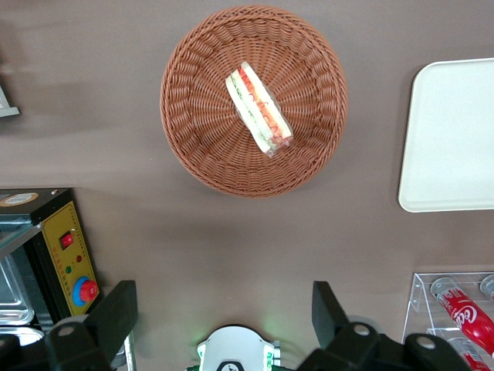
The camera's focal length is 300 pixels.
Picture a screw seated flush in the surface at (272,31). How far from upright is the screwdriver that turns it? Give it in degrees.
approximately 63°

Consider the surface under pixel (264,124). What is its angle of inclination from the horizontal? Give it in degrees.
approximately 41°

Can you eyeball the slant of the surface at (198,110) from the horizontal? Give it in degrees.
approximately 6°

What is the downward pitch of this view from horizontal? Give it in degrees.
approximately 68°

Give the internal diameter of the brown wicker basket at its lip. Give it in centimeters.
approximately 27.5 centimetres

